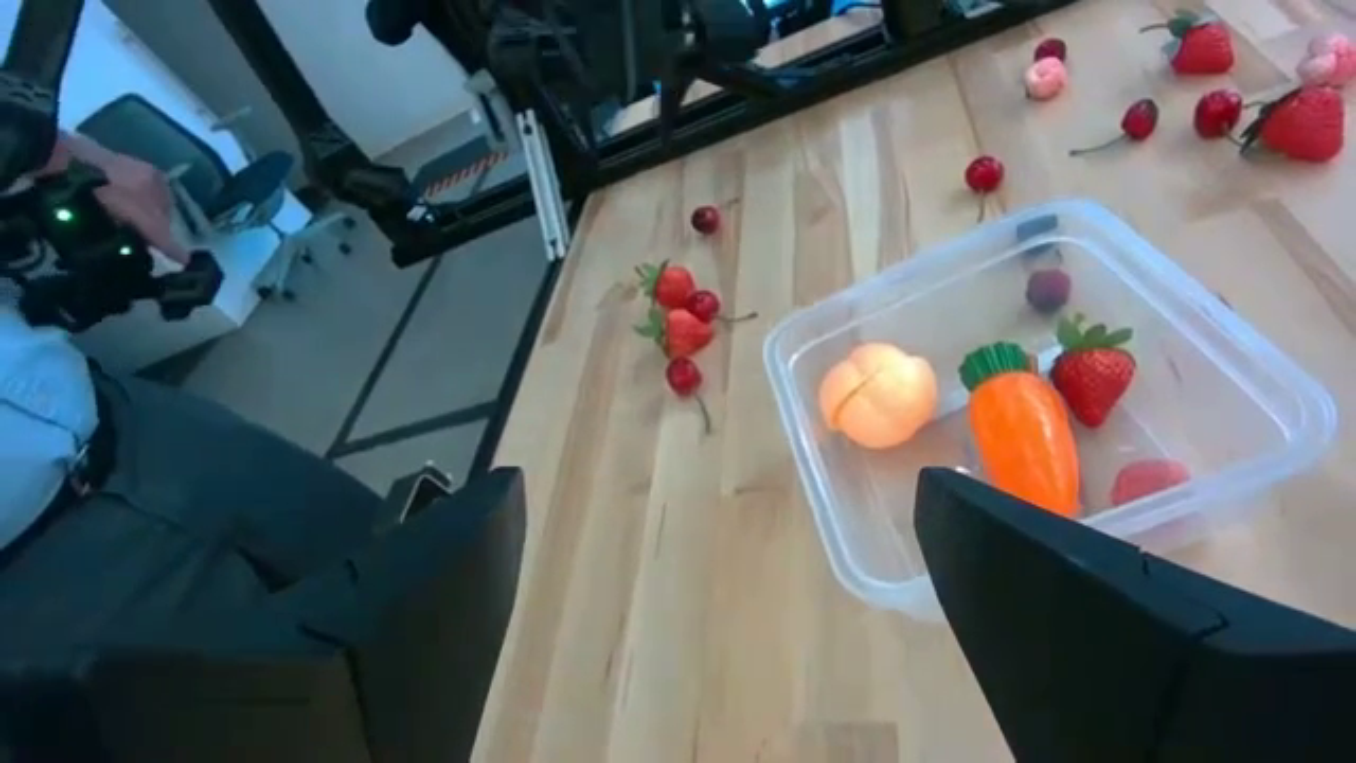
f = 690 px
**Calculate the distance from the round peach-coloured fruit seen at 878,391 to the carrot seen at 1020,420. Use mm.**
The distance is about 63 mm.

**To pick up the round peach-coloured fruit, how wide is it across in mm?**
The round peach-coloured fruit: about 50 mm.

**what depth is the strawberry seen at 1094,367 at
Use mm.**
About 300 mm from the camera.

